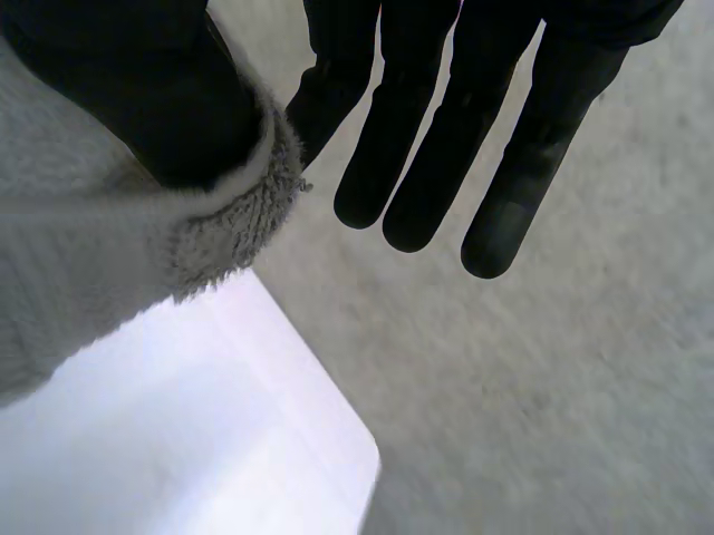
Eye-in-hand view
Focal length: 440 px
From where the picture was taken, the spot at (x=135, y=484) is about 38 cm away.
Relative to the camera, the spot at (x=609, y=352) sits at a depth of 65 cm.
Of the two, the spot at (x=615, y=166) and the spot at (x=287, y=487), the one nearest the camera is the spot at (x=287, y=487).
